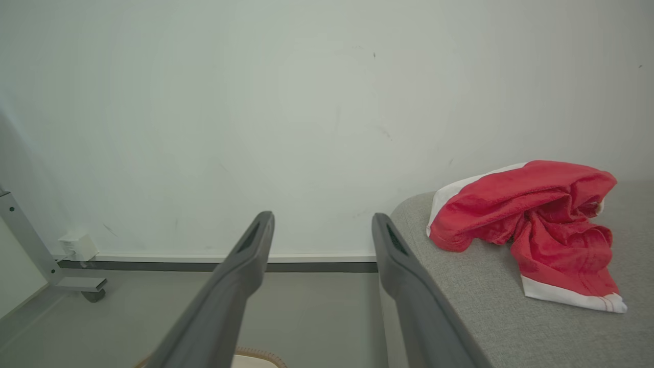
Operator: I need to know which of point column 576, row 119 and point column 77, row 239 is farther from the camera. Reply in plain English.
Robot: Point column 77, row 239 is further.
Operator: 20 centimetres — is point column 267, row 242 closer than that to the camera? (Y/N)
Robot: Y
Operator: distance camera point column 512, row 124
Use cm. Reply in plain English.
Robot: Estimated at 55.3 centimetres.
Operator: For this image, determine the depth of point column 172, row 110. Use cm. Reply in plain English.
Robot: It's roughly 61.8 centimetres from the lens.
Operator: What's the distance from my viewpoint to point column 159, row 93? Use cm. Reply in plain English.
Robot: Estimated at 60.2 centimetres.
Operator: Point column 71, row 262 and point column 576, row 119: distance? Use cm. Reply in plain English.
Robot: Roughly 158.4 centimetres in a straight line.
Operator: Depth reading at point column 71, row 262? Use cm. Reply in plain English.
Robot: 87.4 centimetres.
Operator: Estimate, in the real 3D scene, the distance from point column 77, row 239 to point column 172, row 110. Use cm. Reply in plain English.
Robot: It comes to 60.9 centimetres.
